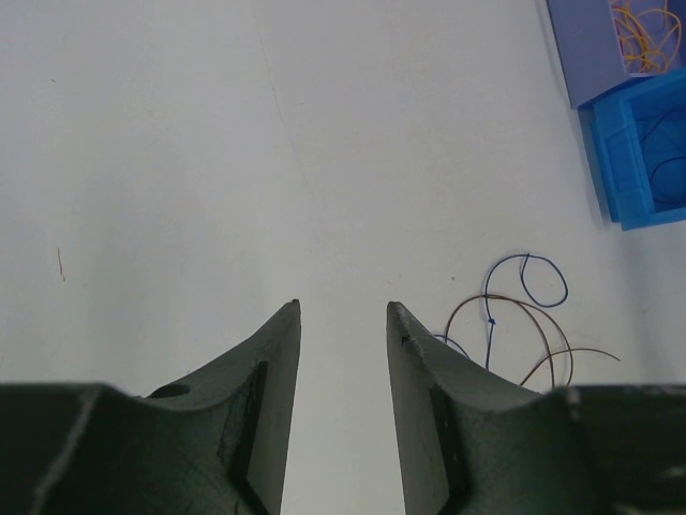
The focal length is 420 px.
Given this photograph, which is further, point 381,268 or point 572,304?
point 572,304

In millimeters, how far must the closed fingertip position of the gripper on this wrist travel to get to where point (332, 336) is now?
227

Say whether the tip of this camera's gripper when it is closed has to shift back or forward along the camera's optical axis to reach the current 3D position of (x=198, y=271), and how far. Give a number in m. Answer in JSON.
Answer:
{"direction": "forward", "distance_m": 0.192}

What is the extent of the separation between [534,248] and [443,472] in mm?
441

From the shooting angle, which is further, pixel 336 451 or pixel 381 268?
pixel 381 268

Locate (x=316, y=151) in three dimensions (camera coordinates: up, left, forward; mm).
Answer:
(101, 28, 390)

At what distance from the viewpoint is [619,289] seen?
1.612ft

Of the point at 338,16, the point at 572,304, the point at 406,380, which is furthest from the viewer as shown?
the point at 572,304

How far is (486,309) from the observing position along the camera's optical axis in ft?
1.401

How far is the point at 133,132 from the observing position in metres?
0.340

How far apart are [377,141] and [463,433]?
386mm

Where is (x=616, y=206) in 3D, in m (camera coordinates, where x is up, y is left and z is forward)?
(0.062, -0.310, 0.477)

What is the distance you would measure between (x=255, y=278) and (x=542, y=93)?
401 millimetres

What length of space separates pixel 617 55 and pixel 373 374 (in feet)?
1.389

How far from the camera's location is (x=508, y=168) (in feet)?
1.514

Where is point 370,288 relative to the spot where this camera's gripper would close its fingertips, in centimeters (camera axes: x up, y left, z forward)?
(-0.7, -2.4, 23.9)

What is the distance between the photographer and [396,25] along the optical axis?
1.439ft

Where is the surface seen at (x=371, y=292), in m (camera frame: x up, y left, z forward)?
(-0.029, -0.023, 0.388)

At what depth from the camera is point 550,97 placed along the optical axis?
49.7cm

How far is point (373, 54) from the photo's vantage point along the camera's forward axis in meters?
0.425

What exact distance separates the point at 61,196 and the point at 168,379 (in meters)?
0.162

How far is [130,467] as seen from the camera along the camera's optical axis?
4.0 cm

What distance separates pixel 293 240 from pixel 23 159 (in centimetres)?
21.3

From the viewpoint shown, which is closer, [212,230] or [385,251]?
[212,230]

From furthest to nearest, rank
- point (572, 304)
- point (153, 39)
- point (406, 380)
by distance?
point (572, 304), point (153, 39), point (406, 380)

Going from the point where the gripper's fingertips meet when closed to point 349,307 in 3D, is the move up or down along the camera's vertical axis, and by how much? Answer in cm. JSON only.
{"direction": "down", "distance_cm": 2.4}

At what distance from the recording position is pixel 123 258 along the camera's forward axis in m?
0.325
